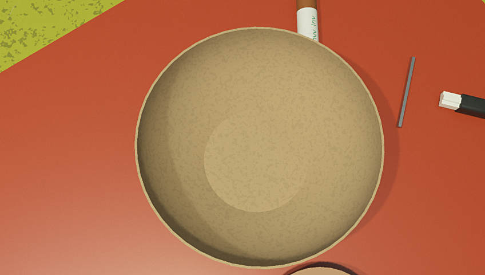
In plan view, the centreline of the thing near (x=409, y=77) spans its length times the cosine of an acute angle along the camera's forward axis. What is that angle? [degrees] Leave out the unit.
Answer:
12
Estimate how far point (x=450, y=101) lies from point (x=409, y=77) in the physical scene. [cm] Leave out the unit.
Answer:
4.0
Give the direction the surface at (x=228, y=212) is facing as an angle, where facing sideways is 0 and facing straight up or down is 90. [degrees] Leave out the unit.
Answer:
55
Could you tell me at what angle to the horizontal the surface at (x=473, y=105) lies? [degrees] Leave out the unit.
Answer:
2
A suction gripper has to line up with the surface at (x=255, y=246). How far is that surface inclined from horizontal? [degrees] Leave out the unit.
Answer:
49
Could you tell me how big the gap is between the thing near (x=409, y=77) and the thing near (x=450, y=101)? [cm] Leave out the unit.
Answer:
2.7
